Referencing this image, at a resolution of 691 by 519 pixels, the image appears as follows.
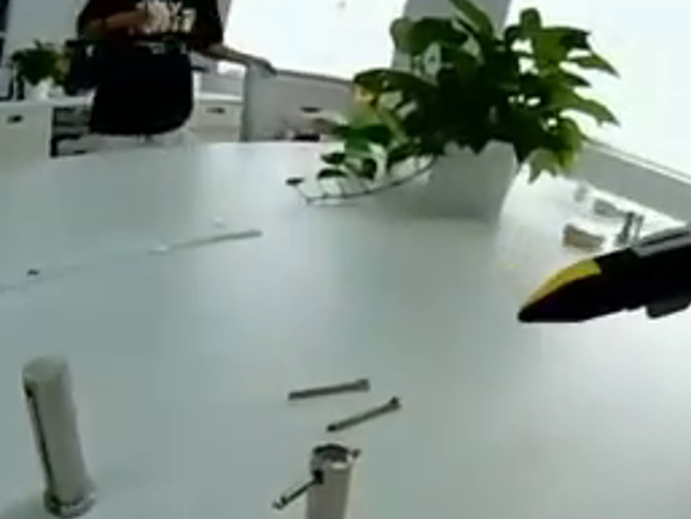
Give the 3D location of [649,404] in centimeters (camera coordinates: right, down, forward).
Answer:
(22.8, 10.2, 37.5)

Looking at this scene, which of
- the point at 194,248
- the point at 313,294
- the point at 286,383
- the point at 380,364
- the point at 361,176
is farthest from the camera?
the point at 361,176

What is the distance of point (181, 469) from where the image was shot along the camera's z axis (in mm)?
244

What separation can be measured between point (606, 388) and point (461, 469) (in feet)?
0.586

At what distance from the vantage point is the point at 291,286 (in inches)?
18.83

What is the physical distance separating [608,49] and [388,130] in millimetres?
1979

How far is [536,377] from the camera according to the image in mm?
387

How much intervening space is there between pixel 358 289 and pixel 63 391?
0.325 metres

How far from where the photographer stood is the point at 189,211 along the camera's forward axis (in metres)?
0.674

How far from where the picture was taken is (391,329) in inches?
16.76

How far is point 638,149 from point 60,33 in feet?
16.039

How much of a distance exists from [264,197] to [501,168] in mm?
355

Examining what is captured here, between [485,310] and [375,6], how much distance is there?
3154mm

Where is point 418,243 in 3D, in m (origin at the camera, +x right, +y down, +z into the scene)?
(0.085, -0.020, 0.675)

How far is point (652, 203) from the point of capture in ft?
7.137

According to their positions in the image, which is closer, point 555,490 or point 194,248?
point 555,490

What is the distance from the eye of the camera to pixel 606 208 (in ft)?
4.309

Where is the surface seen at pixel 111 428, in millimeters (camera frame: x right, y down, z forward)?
(-122, 78, 266)

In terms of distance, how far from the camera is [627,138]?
228.3 cm

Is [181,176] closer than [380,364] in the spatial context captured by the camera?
No

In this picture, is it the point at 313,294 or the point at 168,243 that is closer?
the point at 313,294

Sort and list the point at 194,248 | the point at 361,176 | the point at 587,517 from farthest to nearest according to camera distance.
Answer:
1. the point at 361,176
2. the point at 194,248
3. the point at 587,517

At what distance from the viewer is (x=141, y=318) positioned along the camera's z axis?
38.8cm
